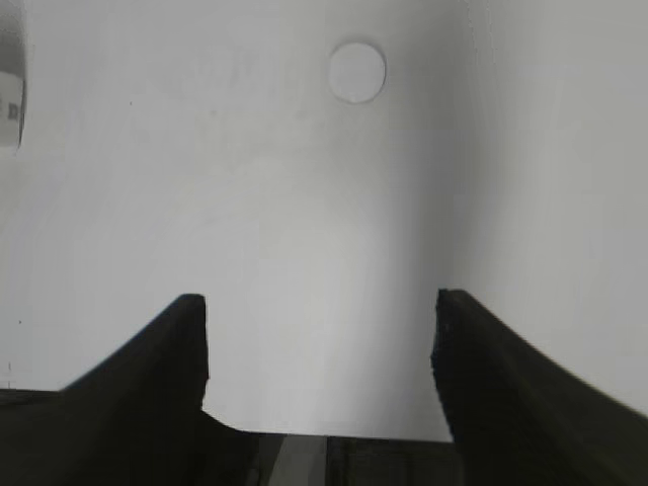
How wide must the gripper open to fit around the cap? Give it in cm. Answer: 3.9
